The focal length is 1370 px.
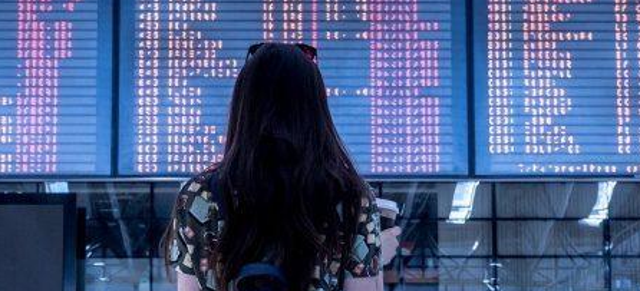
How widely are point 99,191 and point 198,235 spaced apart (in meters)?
15.9

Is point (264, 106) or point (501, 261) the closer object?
point (264, 106)

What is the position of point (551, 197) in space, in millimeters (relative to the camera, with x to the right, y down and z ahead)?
(3243, 722, 19319)

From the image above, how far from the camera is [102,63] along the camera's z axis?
791cm

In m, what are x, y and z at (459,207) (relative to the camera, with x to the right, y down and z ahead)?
(1.91, 0.84, 18.81)

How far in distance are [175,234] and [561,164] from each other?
571 centimetres

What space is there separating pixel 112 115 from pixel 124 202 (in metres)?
10.6

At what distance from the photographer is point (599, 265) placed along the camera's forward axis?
17.9 metres

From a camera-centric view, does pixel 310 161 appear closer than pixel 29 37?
Yes

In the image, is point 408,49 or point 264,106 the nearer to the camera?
point 264,106

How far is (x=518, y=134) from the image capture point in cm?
794

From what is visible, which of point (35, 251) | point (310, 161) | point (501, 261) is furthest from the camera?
point (501, 261)

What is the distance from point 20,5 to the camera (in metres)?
7.98

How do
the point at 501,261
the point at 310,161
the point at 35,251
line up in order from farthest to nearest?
the point at 501,261, the point at 35,251, the point at 310,161

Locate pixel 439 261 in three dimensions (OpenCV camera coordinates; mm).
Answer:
(1501, 1456, 17281)

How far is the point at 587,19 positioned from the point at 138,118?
8.88 feet

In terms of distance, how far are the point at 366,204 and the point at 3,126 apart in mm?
5680

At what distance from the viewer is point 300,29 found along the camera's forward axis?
8.01m

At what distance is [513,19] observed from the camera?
320 inches

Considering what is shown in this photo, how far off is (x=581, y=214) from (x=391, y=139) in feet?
38.3

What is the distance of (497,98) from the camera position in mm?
8014

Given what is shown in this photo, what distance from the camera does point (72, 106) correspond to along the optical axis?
784cm

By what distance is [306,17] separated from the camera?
803cm
